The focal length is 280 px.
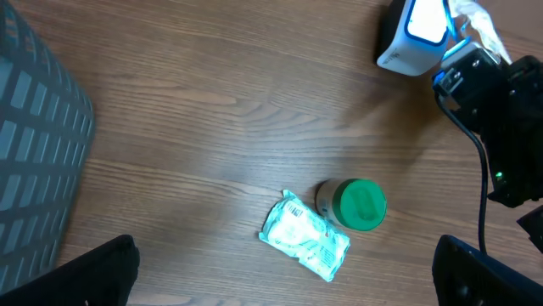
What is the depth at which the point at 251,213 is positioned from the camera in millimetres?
399

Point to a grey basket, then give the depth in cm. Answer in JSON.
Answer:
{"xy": [35, 145], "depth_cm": 21.8}

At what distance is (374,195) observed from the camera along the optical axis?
0.350m

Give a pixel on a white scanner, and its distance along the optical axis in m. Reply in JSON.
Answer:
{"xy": [417, 38], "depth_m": 0.412}

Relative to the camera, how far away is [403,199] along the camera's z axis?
0.453 meters

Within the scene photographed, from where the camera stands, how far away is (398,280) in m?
0.437

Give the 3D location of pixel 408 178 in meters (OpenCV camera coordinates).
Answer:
(0.226, 0.041, 0.459)

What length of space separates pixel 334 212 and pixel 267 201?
3.99 inches

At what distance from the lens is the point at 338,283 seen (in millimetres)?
416

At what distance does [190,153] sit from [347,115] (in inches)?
9.92

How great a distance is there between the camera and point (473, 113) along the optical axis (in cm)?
33.3

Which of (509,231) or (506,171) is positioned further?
(509,231)

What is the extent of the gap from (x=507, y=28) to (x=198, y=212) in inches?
26.27

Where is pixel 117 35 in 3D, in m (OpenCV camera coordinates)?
(-0.220, -0.167, 0.385)

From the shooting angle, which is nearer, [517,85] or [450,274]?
[450,274]

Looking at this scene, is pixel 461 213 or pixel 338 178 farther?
pixel 461 213

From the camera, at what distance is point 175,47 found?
15.77 inches

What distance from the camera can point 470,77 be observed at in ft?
1.004

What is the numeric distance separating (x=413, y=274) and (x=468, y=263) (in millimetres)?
438
